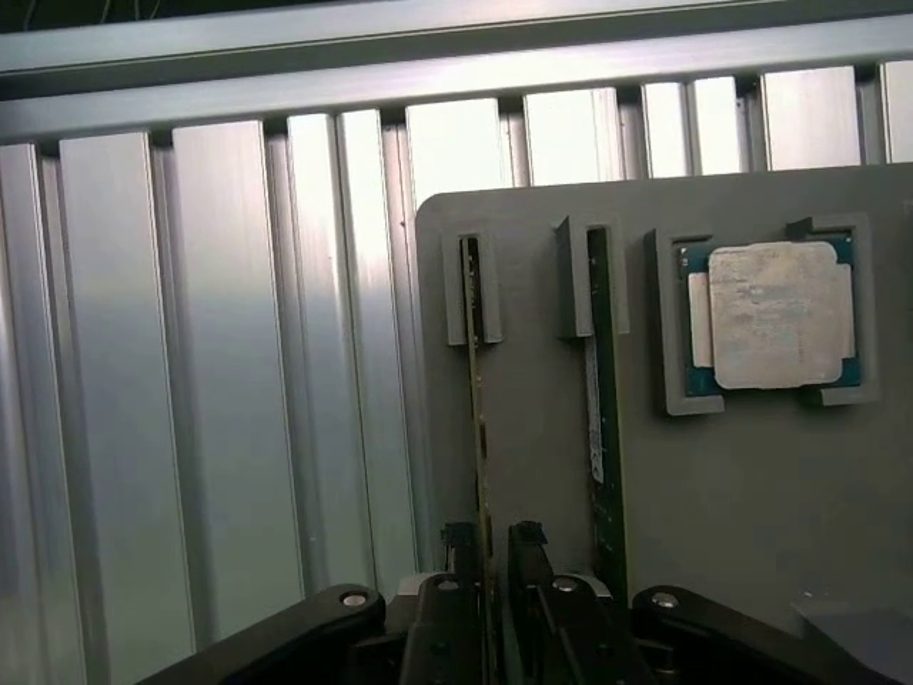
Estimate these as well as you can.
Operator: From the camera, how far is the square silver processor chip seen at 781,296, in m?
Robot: 0.166
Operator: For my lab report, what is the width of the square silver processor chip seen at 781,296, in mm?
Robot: 43
